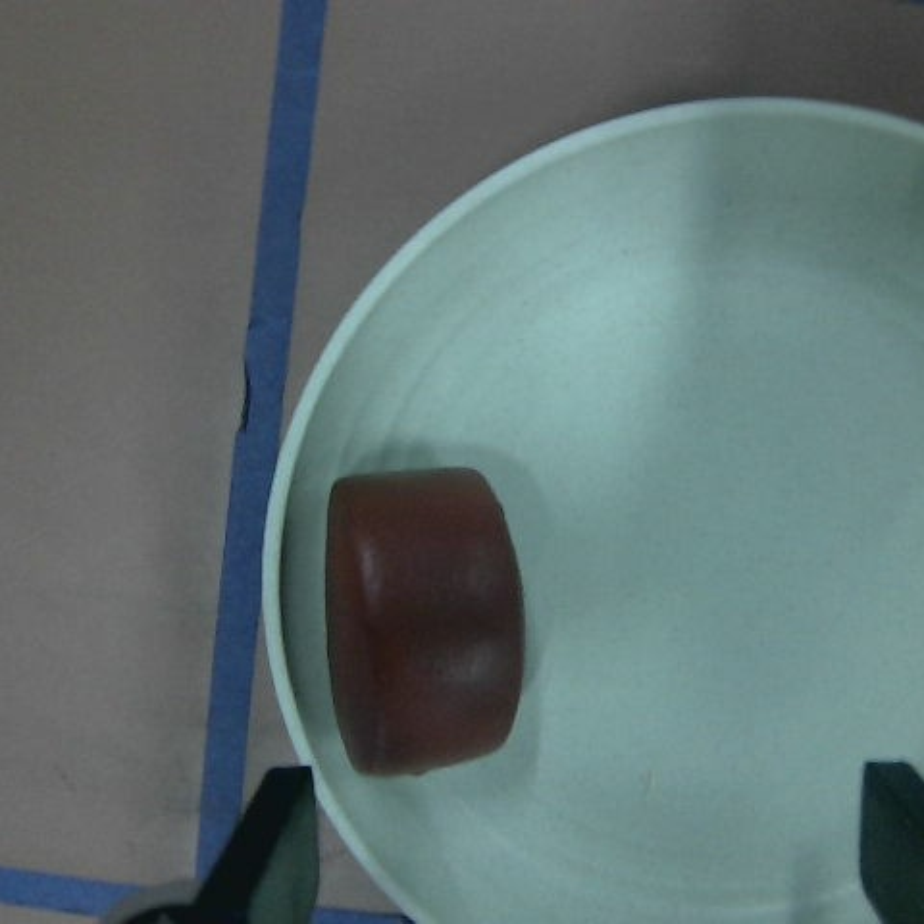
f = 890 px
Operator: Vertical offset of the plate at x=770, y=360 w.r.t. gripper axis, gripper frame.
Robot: 7.6 cm up
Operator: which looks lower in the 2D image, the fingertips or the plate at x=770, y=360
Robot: The fingertips
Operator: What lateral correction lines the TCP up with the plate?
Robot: 4.5 cm to the right
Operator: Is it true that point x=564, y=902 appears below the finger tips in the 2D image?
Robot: Yes
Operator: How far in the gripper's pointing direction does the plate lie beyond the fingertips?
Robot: Around 4.7 cm
